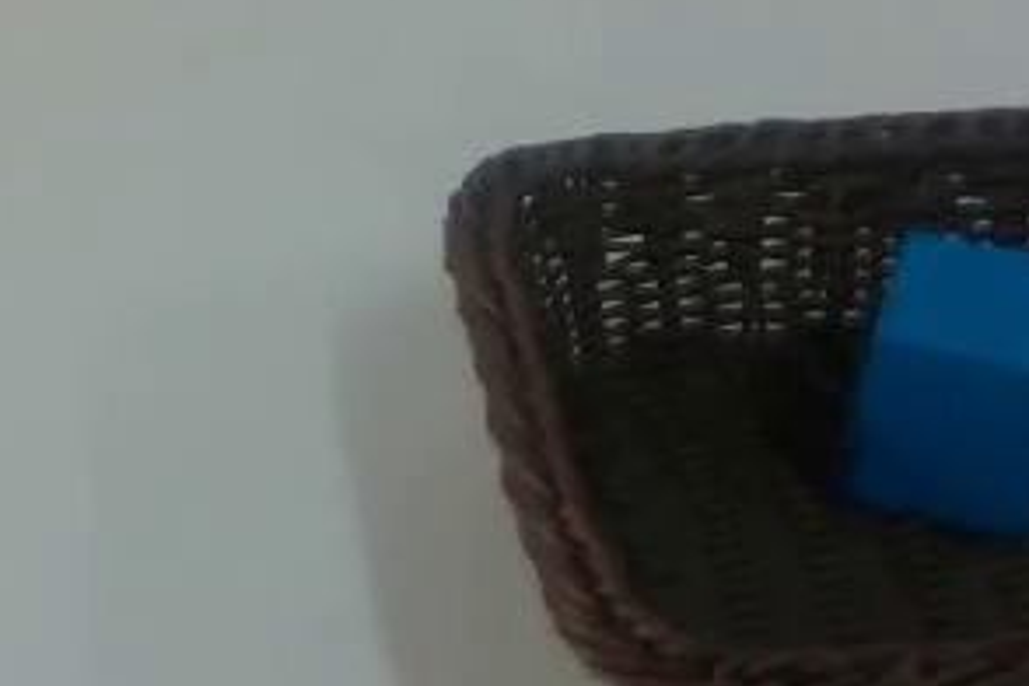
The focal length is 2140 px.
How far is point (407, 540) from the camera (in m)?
0.555
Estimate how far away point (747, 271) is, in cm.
56.7
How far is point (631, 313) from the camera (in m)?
0.569
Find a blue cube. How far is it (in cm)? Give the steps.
Location: (978, 379)
Edge pixels: (941, 526), (1008, 247)
Size in the image = √((1008 − 941)² + (526 − 247)²) = 287 px
Physical size ≈ 6.9 cm
Depth = focal length × physical size / size in the image = 2140 × 6.9 / 287 = 51.4 cm
